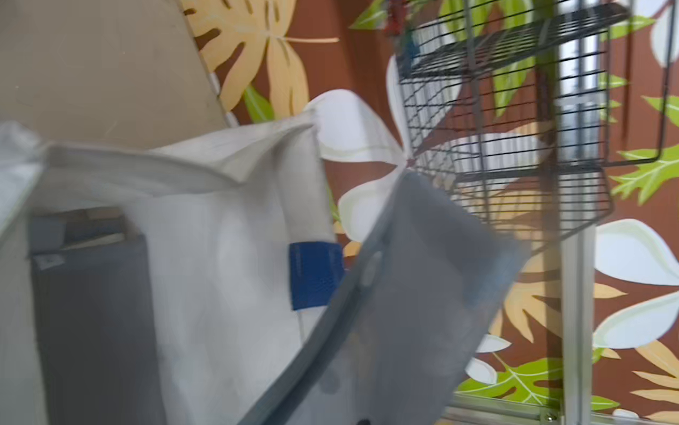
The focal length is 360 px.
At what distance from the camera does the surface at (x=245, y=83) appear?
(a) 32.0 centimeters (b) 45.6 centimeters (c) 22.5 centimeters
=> (b) 45.6 centimeters
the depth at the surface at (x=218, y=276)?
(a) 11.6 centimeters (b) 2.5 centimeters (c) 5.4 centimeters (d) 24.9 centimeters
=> (d) 24.9 centimeters
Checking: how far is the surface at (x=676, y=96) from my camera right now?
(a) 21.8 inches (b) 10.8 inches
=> (b) 10.8 inches
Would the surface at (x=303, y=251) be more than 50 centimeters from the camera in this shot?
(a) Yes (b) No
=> (b) No
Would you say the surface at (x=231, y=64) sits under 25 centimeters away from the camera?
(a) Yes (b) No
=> (b) No
